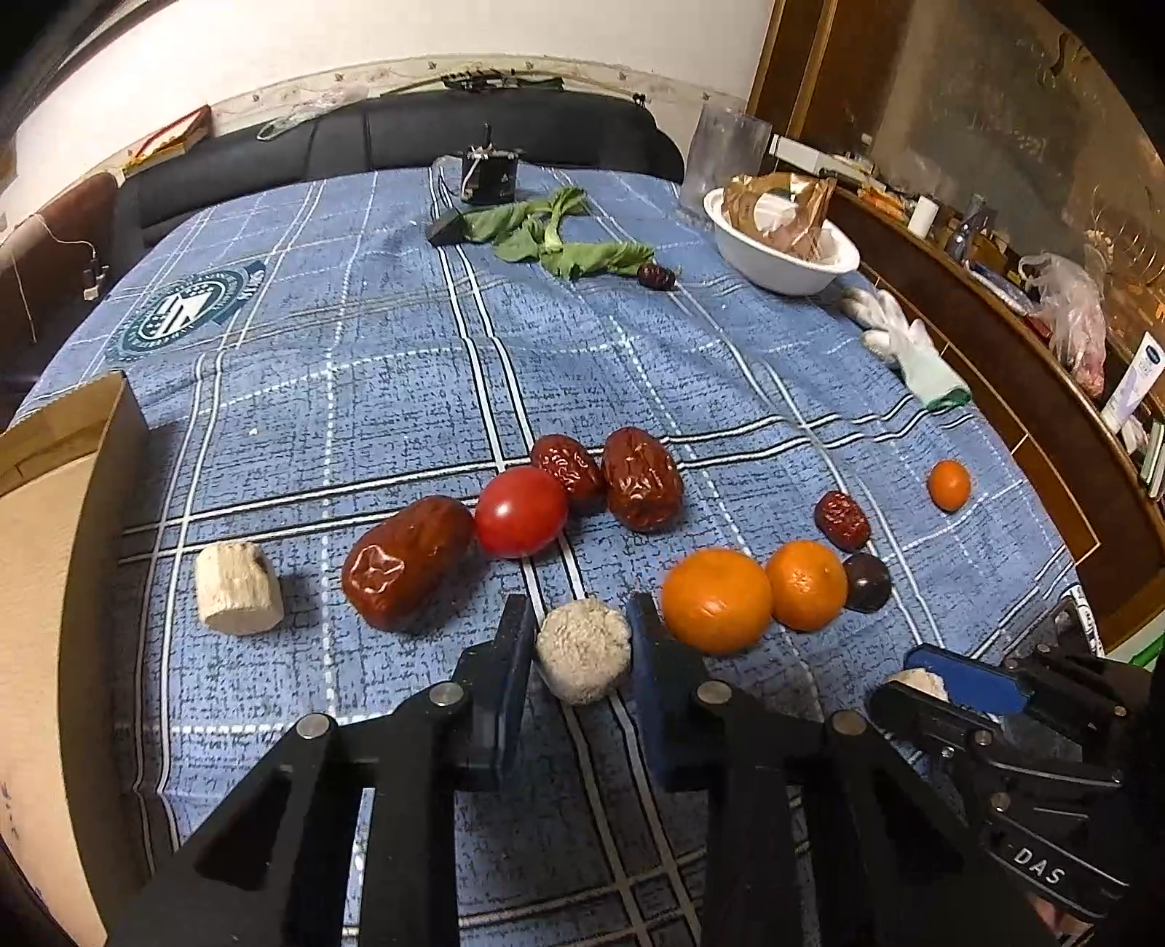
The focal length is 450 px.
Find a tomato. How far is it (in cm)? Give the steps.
Position in the image: (519, 517)
Endpoints: (474, 518), (566, 506)
Span in the image = sqrt((566 - 474)^2 + (518 - 506)^2) = 93 px
Real span ≈ 2.9 cm
Depth = focal length * real span / span in the image = 450 * 2.9 / 93 = 14.0 cm
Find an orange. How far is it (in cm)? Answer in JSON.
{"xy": [718, 596], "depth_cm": 12.3}
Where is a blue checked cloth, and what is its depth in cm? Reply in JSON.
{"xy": [378, 369], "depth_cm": 19.2}
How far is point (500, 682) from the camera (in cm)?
8.4
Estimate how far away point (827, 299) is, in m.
0.358
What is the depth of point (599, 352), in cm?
23.1
